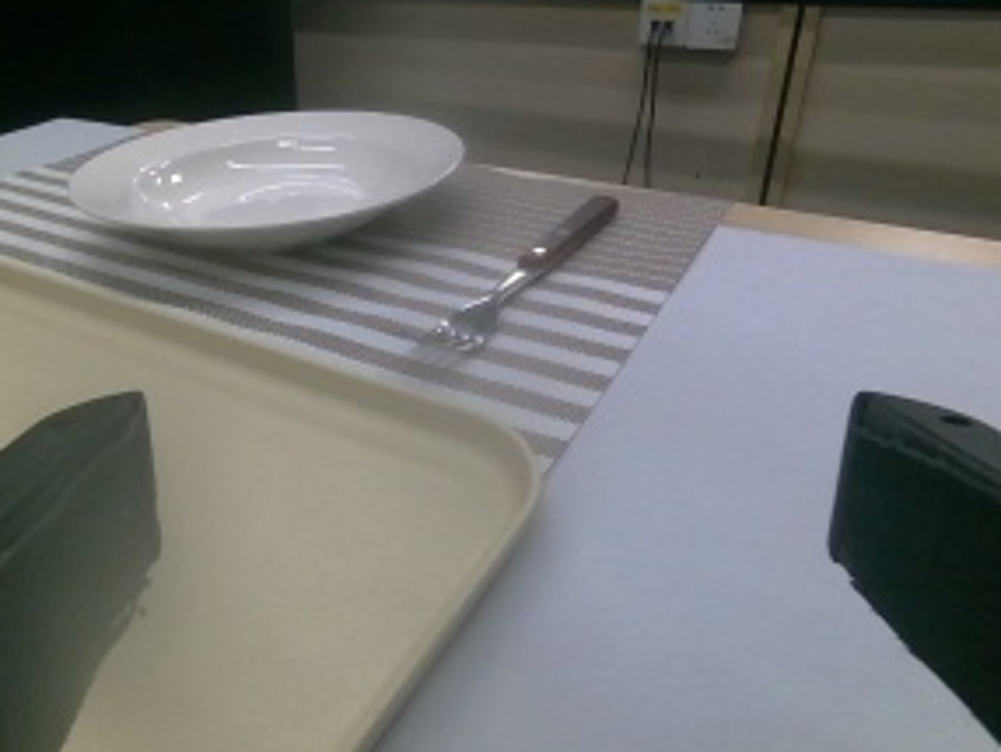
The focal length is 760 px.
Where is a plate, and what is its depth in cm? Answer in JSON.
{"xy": [264, 180], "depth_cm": 46.7}
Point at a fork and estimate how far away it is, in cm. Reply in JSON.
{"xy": [467, 330], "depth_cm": 31.3}
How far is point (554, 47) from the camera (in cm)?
145.1
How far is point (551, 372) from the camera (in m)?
0.285
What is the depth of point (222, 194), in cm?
44.8
